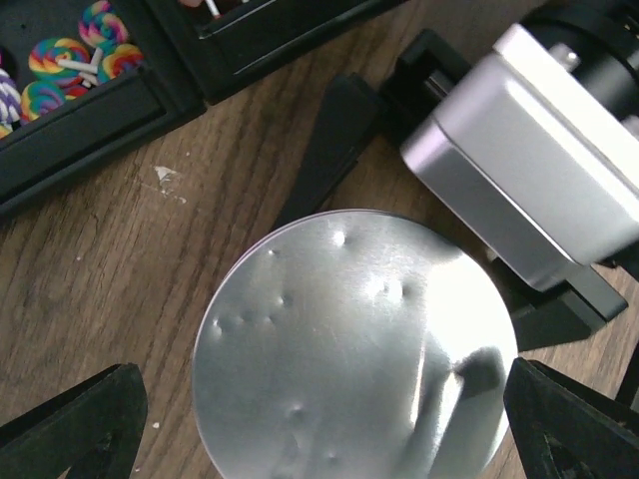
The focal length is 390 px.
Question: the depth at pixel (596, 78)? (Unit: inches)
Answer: 4.5 inches

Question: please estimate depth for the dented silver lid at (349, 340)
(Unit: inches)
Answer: 3.8 inches

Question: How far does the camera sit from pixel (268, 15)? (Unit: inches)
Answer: 6.1 inches

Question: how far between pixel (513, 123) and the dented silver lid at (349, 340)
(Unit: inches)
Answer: 2.4 inches

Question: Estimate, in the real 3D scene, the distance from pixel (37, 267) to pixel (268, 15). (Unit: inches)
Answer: 6.5 inches

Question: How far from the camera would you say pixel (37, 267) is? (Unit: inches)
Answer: 7.6 inches

